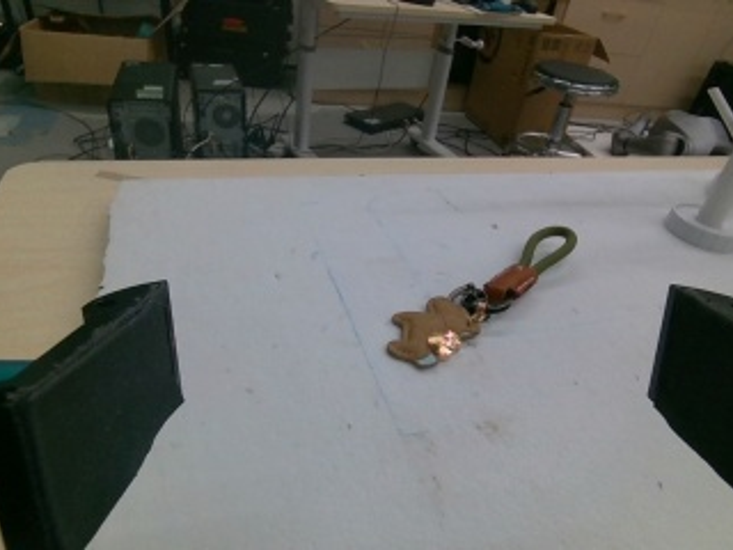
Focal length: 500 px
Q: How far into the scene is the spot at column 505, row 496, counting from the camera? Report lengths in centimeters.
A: 20.4 centimeters
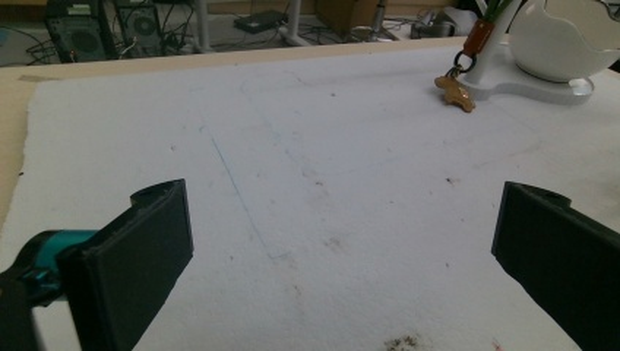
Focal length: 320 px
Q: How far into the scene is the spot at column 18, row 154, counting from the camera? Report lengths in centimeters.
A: 24.7 centimeters
